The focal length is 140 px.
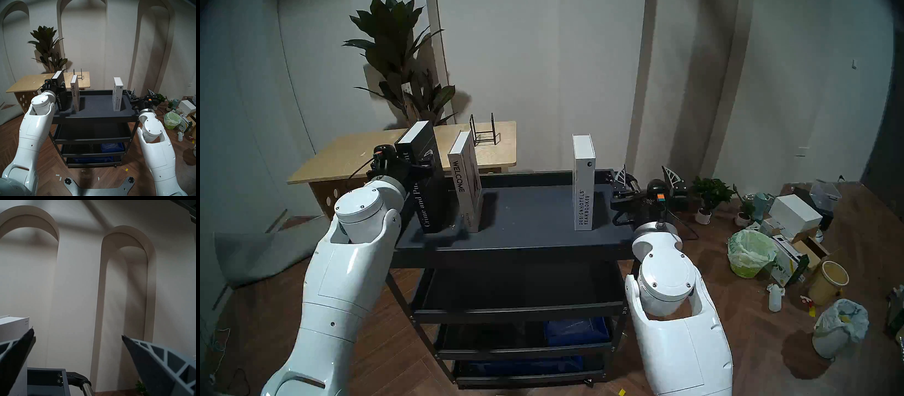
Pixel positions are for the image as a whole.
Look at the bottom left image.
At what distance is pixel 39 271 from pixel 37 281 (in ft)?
0.43

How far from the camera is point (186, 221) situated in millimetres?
2244

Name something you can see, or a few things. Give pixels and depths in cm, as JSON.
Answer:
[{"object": "white book", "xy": [9, 330], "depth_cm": 18.9}]

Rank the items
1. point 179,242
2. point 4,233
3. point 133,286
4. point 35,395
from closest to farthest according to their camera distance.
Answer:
point 35,395, point 4,233, point 133,286, point 179,242

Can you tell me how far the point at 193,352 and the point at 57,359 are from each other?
2.12 meters

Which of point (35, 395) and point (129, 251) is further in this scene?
point (129, 251)

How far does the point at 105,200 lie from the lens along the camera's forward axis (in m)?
1.70

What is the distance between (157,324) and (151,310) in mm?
203

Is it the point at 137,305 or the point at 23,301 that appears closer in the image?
the point at 23,301

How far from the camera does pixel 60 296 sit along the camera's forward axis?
1431 millimetres

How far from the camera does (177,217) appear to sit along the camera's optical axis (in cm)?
216.5

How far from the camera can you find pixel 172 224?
2.09 meters

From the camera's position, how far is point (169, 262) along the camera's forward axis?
1973mm

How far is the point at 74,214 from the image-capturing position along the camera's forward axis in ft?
5.07

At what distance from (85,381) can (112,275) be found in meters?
1.61

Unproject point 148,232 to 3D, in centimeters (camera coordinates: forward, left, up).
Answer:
(188.8, -72.1, 92.0)

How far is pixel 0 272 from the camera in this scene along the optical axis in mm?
1397

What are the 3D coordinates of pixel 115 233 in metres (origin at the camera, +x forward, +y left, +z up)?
(1.928, -0.265, 0.932)
